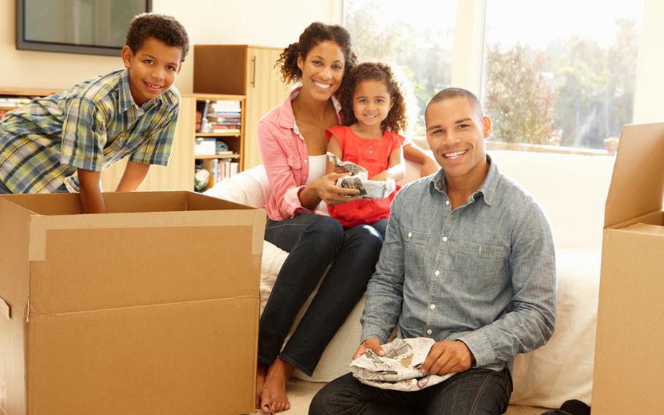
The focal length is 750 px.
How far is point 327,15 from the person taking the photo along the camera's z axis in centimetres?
595

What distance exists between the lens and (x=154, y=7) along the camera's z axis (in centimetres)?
494

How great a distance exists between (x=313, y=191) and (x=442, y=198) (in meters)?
0.54

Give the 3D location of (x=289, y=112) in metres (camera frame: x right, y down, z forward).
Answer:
(-0.15, -0.33, 2.58)

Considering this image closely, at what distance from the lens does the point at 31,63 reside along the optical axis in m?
4.54

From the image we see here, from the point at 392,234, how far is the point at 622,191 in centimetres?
71

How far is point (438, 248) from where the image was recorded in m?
1.85

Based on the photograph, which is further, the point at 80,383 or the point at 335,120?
the point at 335,120

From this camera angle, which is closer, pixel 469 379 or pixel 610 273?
pixel 610 273

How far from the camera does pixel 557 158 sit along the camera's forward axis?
2785mm

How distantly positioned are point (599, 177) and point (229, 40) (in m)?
3.39

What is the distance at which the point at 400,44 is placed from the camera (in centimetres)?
549

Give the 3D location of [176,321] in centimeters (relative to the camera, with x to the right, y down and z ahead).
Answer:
(-35, 25, 169)

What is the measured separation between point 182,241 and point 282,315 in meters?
0.56

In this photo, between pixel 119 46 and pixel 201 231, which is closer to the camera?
pixel 201 231

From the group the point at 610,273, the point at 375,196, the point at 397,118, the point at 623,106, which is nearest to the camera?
the point at 610,273

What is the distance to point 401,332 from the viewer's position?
192 centimetres

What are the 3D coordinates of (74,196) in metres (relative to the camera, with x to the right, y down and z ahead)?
(-0.67, -0.03, 1.95)

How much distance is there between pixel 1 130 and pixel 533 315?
1631mm

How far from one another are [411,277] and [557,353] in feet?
1.72

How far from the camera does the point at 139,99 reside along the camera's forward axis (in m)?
2.23

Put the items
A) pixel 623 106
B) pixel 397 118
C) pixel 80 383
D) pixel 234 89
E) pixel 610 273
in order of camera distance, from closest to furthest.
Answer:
pixel 610 273 < pixel 80 383 < pixel 397 118 < pixel 623 106 < pixel 234 89

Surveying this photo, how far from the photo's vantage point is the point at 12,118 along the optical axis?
229 centimetres
